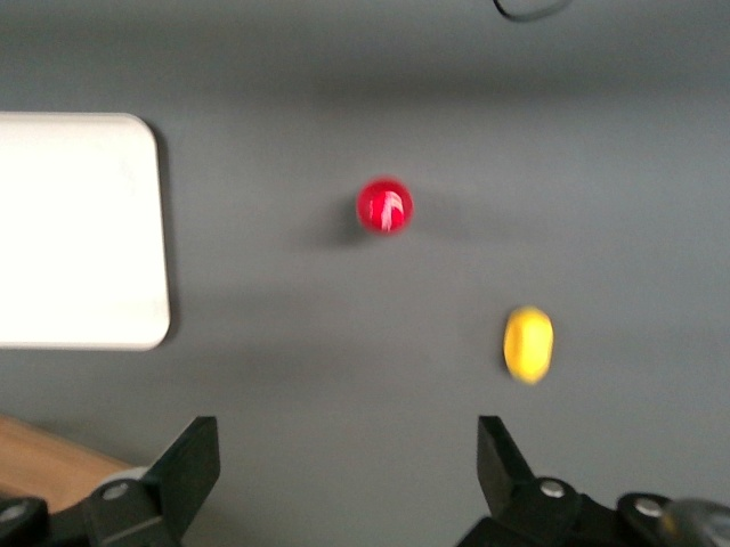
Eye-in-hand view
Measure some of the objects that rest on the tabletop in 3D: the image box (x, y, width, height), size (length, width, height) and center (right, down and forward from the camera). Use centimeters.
- yellow oval object: [504, 307, 49, 77], [8.2, 4.7, 3.9], [18.3, 8.1, 50.0] cm

